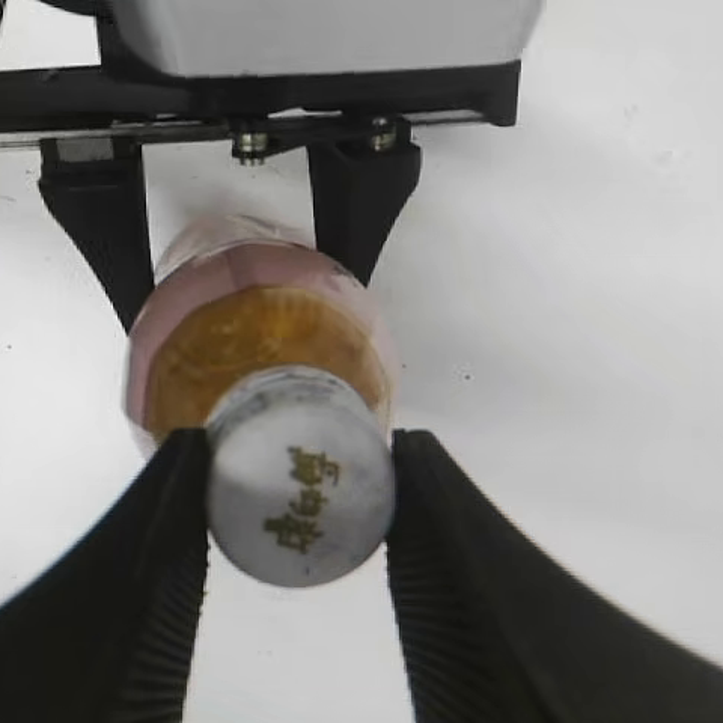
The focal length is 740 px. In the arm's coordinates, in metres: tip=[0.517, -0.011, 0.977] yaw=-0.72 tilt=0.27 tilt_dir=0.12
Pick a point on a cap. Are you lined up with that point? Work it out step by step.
Cap: at (302, 502)
Going straight down, the gripper lands at: (302, 488)
Error right in the picture ~ -0.003 m
Error up in the picture ~ 0.005 m
Picture right, in the arm's axes = (cos(yaw), sin(yaw)) = (cos(-0.72), sin(-0.72)) = (0.752, -0.659)
Picture up, in the arm's axes = (-sin(yaw), cos(yaw)) = (0.659, 0.752)
Move = error right * picture right + error up * picture up = -0.003 * (0.752, -0.659) + 0.005 * (0.659, 0.752) = (0.001, 0.006) m
New position = tip + move = (0.517, -0.011) + (0.001, 0.006) = (0.518, -0.005) m
Distance to move = sqrt(0.001**2 + 0.006**2) = 0.006 m
Lined up (within 0.02 m)? 0.006 < 0.02, so yes
